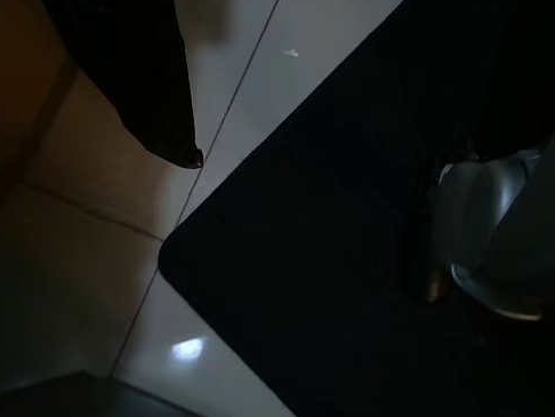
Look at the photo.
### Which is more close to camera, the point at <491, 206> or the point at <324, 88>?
The point at <491, 206>.

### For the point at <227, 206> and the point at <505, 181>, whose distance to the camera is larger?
The point at <227, 206>.

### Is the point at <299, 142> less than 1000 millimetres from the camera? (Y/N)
Y.

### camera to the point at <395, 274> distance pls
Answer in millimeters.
Approx. 579 millimetres.

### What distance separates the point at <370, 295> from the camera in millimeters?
Approx. 579 millimetres.

